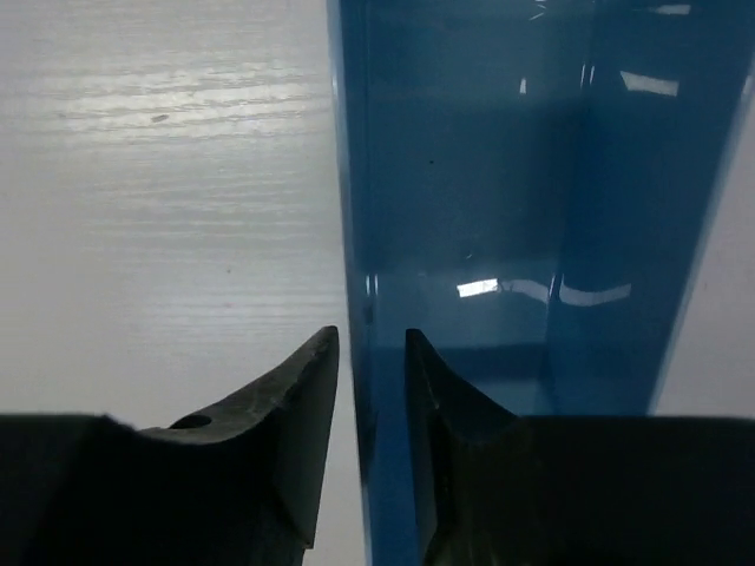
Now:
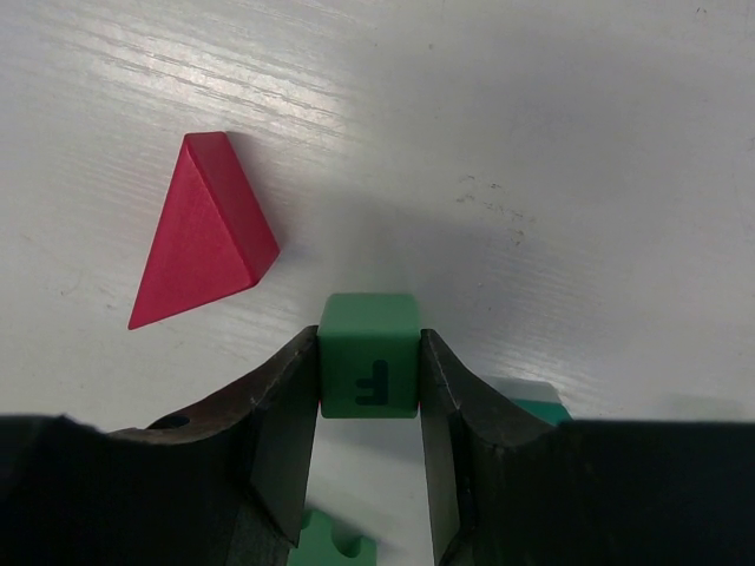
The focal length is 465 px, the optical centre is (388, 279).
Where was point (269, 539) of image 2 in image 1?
on the gripper
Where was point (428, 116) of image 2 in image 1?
out of view
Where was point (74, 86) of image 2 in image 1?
out of view
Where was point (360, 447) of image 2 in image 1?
out of view
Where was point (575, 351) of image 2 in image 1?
[1, 386]
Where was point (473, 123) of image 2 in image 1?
out of view
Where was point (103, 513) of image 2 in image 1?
on the gripper
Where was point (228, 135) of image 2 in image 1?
out of view
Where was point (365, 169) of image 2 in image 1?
out of view
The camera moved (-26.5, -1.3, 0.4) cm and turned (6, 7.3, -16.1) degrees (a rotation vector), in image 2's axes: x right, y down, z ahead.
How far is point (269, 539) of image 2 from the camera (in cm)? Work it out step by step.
In image 1: it moves with the camera, so can't triangulate
Depth ≈ 8.6 cm
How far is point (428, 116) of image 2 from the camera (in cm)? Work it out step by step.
In image 1: out of view, so can't triangulate
Depth ≈ 13.8 cm
